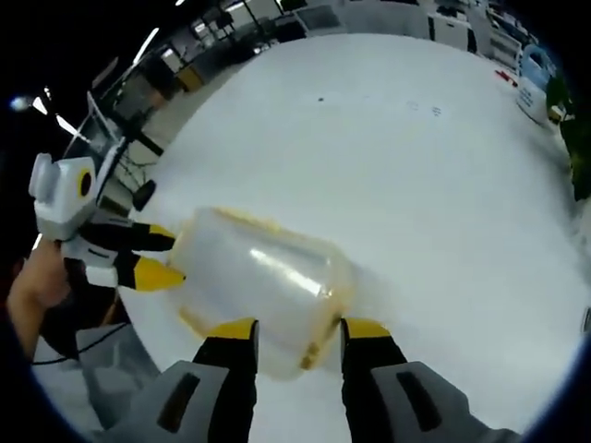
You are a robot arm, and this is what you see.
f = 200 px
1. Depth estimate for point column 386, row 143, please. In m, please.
0.231 m
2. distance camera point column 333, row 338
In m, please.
0.168 m
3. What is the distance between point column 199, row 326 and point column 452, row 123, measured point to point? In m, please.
0.482 m
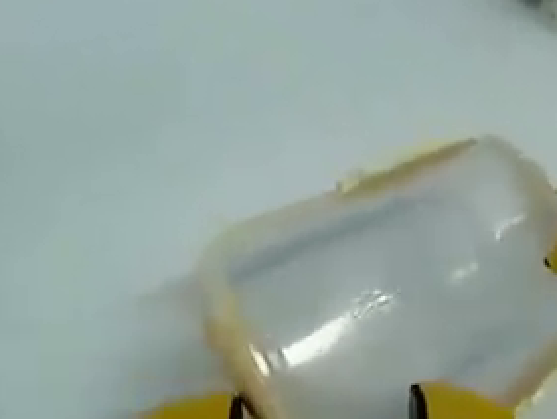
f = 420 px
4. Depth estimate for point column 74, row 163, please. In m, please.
0.206 m
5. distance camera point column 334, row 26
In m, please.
0.308 m
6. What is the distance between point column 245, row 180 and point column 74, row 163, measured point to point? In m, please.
0.096 m
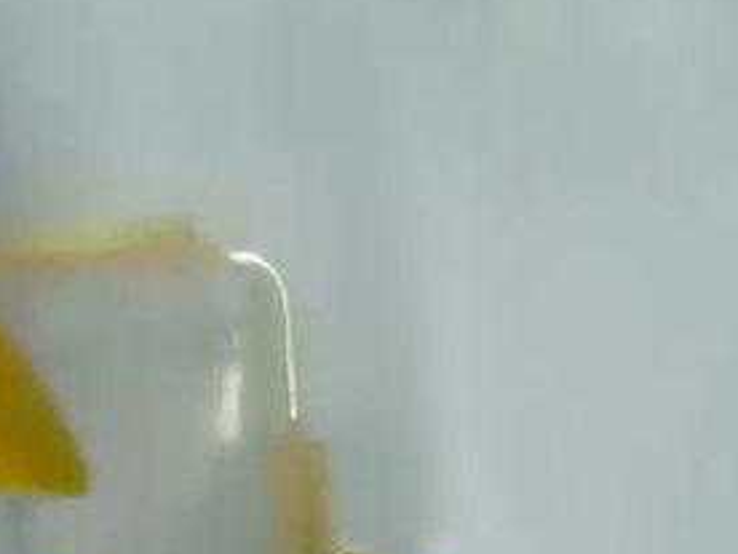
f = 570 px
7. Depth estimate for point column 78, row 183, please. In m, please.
0.212 m
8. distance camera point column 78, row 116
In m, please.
0.222 m
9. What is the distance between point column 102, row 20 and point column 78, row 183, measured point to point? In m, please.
0.096 m
